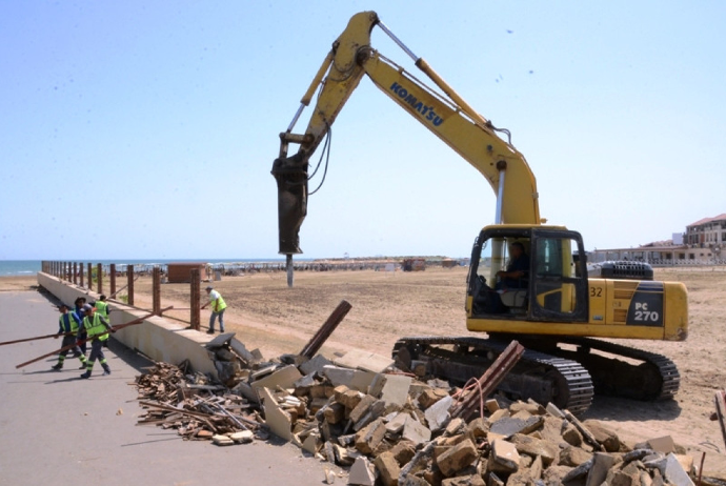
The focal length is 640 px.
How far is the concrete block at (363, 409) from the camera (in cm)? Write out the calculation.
Edges: (372, 396), (350, 421)
Actual span ~ 37.2 cm
Span in the image = sqrt((372 - 350)**2 + (421 - 396)**2) = 33 px
Distance from the camera = focal length * actual span / span in the image = 640 * 37.2 / 33 = 721.5 cm
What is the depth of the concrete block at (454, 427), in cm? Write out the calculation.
Edges: (443, 433), (464, 422)
Actual span ~ 24.3 cm
Span in the image = sqrt((464 - 443)**2 + (433 - 422)**2) = 24 px
Distance from the camera = focal length * actual span / span in the image = 640 * 24.3 / 24 = 648.0 cm
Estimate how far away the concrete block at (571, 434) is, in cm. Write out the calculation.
Edges: (563, 429), (582, 444)
Actual span ~ 22.2 cm
Span in the image = sqrt((582 - 563)**2 + (444 - 429)**2) = 24 px
Distance from the camera = focal length * actual span / span in the image = 640 * 22.2 / 24 = 592.0 cm
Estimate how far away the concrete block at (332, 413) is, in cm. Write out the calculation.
Edges: (334, 403), (334, 424)
Actual span ~ 25.2 cm
Span in the image = 424 - 403 = 21 px
Distance from the camera = focal length * actual span / span in the image = 640 * 25.2 / 21 = 768.0 cm
